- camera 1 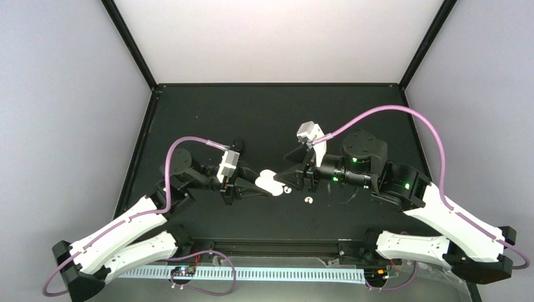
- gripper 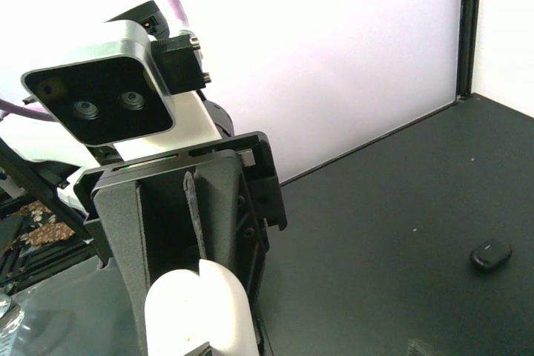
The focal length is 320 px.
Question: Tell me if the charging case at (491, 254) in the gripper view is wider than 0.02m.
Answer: Yes

